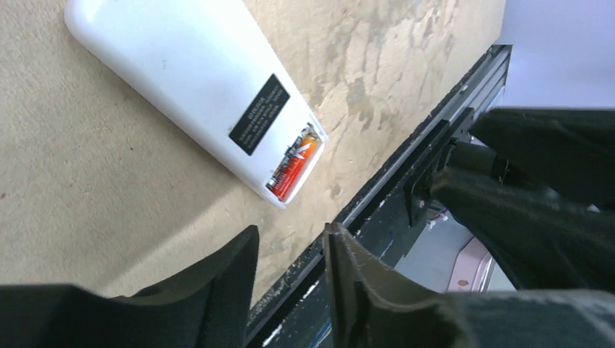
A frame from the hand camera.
In the actual world, the point at <535, 32> is how far from the point at <67, 38> (cm)?
63.7
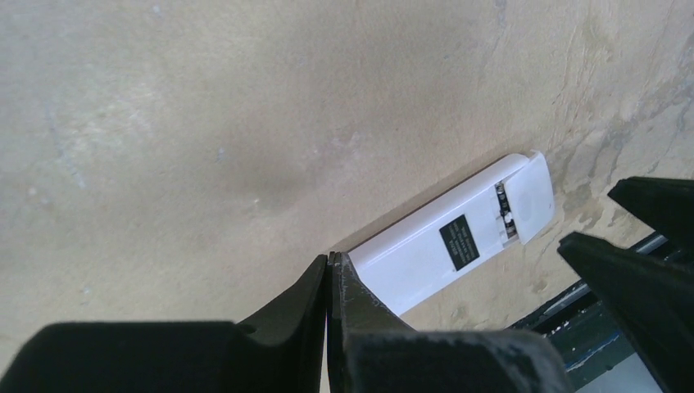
In the actual world, the point at <0, 278> is how far from the point at <438, 169> (cm)?
21.2
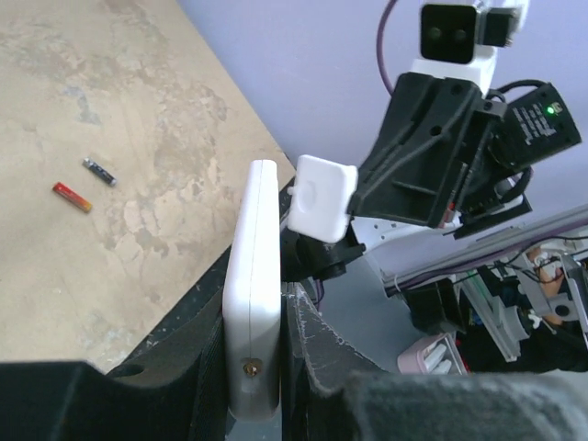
In the actual world, the point at <260, 305> is how far from the point at <217, 306> (cm)?
1.5
